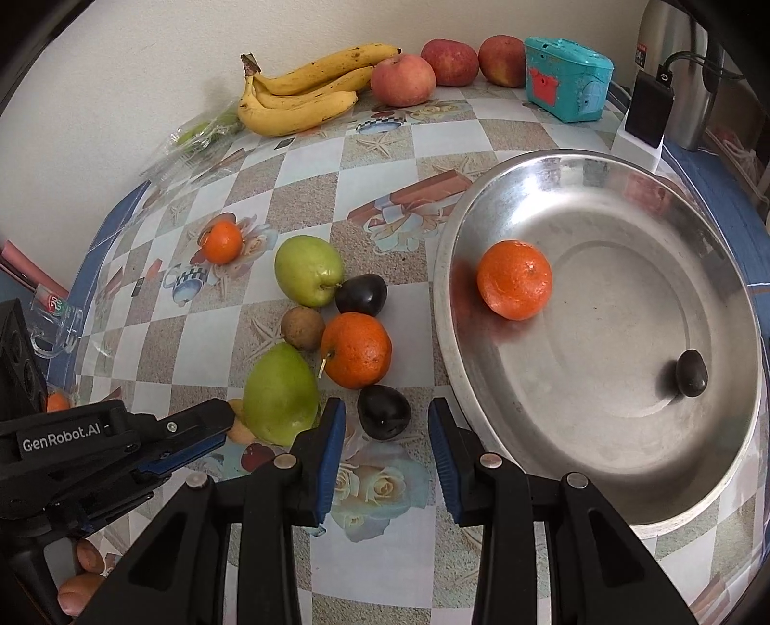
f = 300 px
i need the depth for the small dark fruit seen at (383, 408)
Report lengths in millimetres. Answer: 128 millimetres
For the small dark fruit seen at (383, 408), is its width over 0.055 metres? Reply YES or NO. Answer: NO
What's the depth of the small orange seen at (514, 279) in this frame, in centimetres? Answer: 12.5 centimetres
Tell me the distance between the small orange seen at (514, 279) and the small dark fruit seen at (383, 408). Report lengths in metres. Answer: 0.084 metres
